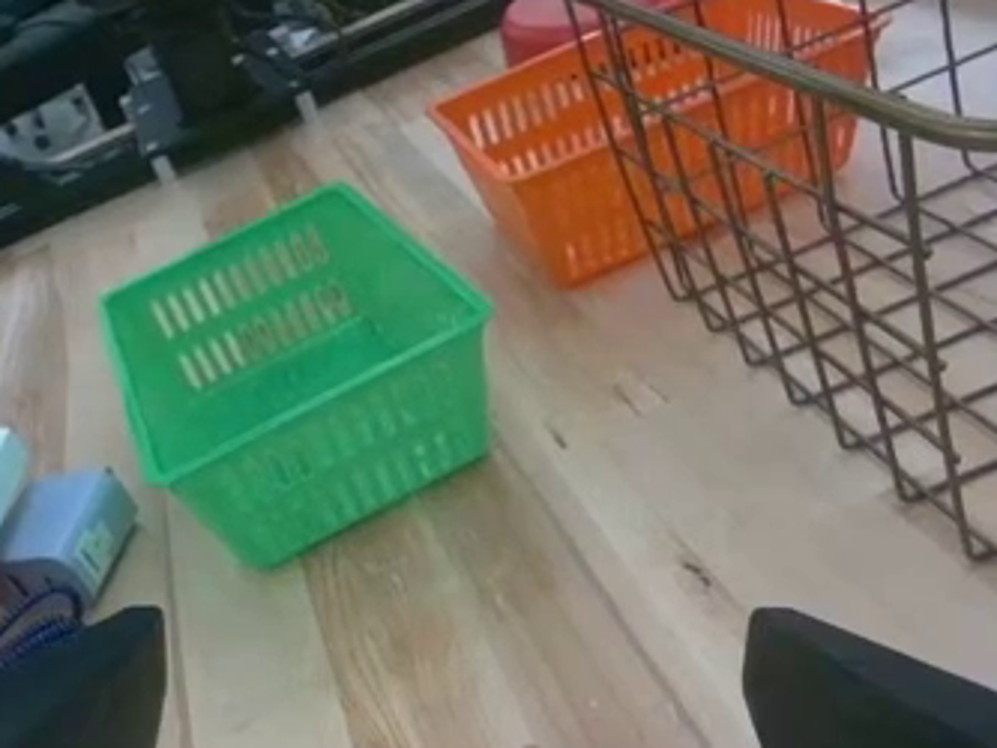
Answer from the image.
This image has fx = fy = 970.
Question: In which direction and by how much should the end effector translate sideways to align with the green bin at column 297, row 366?
A: left 0.04 m B: right 0.04 m
Answer: A

Question: From the tips of the fingers, how far forward along the approach axis is the green bin at column 297, row 366?
A: 1.04 m B: 0.56 m C: 0.31 m
Answer: C

